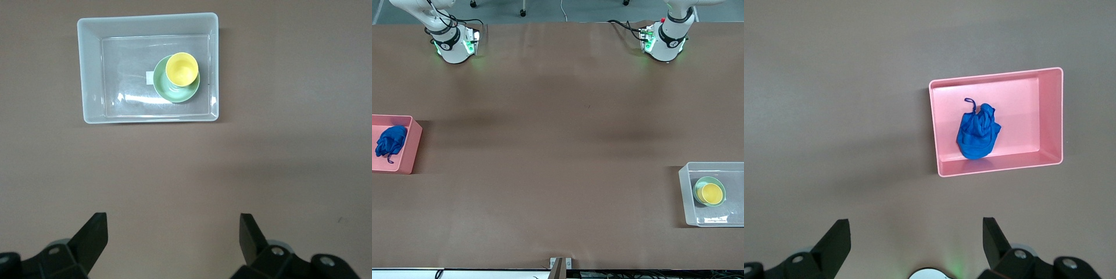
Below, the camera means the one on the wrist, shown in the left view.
How far up or down in the gripper frame must the TCP shift to be aligned with the cup at (182, 68)? Use a full sentence.
For the arm to point straight at the cup at (182, 68), its up/down shift in the gripper's own frame is 20.3 centimetres up.
Robot, how far forward along the tool axis is the cup at (182, 68) from your fingertips? Use a full sentence.
The along-axis distance from the fingertips to the cup at (182, 68) works out to 38.9 centimetres.
